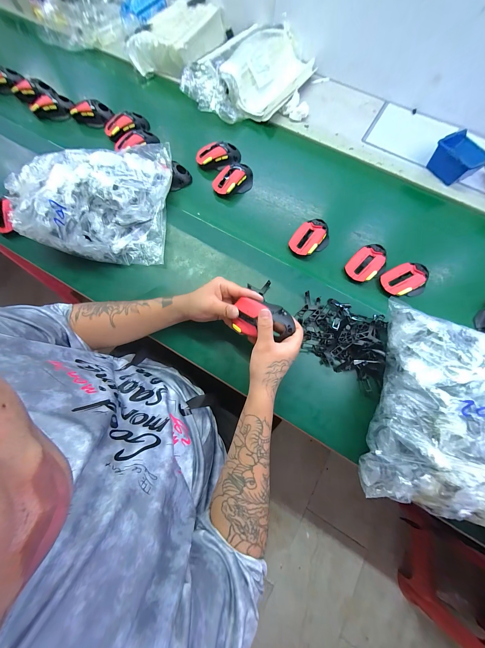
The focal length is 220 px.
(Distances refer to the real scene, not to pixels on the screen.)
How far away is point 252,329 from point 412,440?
287mm

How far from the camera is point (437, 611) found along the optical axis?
760 mm

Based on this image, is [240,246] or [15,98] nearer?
[240,246]

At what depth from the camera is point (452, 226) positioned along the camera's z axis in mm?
647

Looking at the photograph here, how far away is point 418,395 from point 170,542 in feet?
1.25

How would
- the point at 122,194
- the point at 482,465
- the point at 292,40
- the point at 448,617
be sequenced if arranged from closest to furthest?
the point at 482,465 → the point at 122,194 → the point at 292,40 → the point at 448,617

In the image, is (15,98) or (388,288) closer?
(388,288)

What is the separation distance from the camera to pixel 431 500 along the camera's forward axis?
1.012ft

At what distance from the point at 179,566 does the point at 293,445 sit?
102.1 cm

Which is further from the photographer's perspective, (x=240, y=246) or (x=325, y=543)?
(x=325, y=543)

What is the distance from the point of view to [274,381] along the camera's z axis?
1.133 feet

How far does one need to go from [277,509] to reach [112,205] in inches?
50.24

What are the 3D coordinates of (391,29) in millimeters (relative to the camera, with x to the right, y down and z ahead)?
(426, -840, 627)

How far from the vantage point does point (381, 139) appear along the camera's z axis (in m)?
0.72

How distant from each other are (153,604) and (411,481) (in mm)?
334

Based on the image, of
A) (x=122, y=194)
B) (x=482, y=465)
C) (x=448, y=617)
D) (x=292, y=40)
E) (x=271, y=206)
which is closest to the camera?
(x=482, y=465)

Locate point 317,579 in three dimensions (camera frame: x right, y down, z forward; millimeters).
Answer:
(298, 1017, 876)

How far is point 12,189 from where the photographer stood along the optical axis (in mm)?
451

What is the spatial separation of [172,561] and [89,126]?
95.1cm

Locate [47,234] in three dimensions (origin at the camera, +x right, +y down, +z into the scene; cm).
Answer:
(-39.3, -17.9, 44.2)

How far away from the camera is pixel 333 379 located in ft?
1.48

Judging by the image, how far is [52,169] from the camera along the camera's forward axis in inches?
17.23

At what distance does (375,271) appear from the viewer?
0.48m
